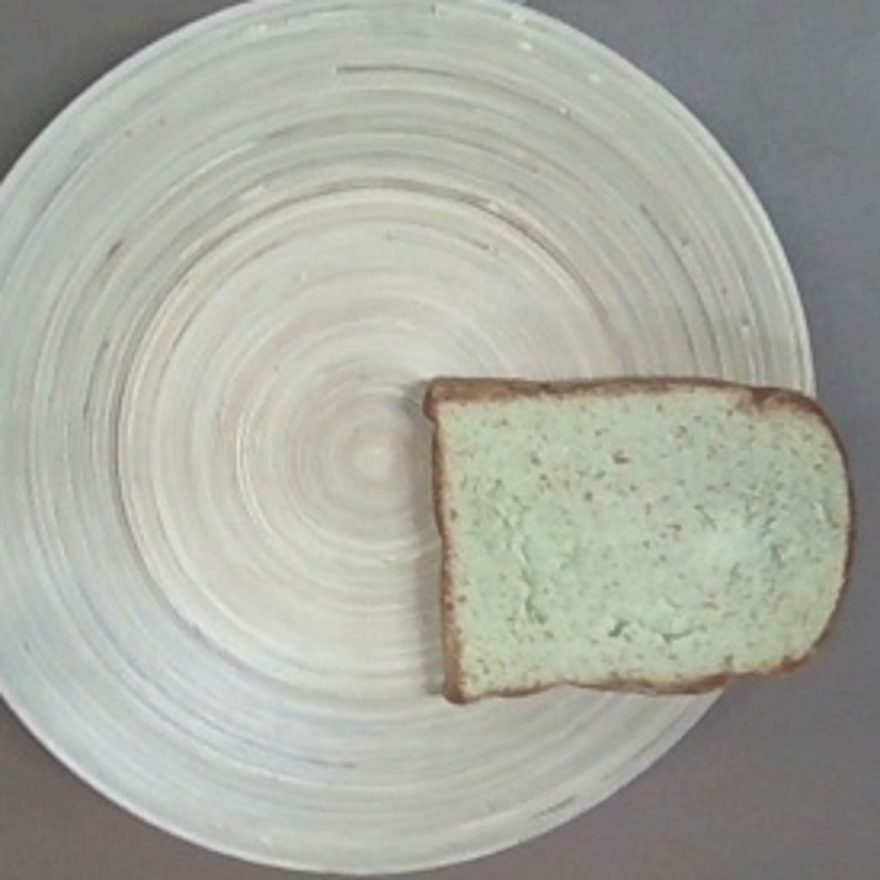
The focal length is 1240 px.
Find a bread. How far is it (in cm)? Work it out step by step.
Location: (644, 532)
Endpoints: (442, 541), (851, 523)
Apparent size = √((851 - 442)² + (541 - 523)²) = 409 px
Actual size ≈ 14.0 cm
Depth = focal length · actual size / apparent size = 1240 · 14.0 / 409 = 42.4 cm
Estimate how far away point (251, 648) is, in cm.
45.6
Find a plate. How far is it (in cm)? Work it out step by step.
Location: (340, 196)
Endpoints: (214, 845), (490, 0)
Apparent size = √((490 - 214)² + (845 - 0)²) = 889 px
Actual size ≈ 30.0 cm
Depth = focal length · actual size / apparent size = 1240 · 30.0 / 889 = 41.8 cm
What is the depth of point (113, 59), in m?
0.407
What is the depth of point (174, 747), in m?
0.446
